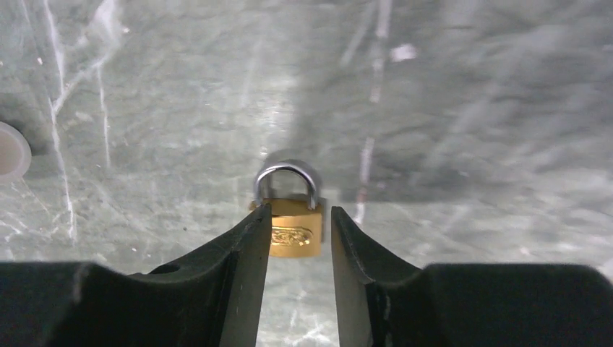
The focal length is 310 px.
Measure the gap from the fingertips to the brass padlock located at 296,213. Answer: 7 millimetres.
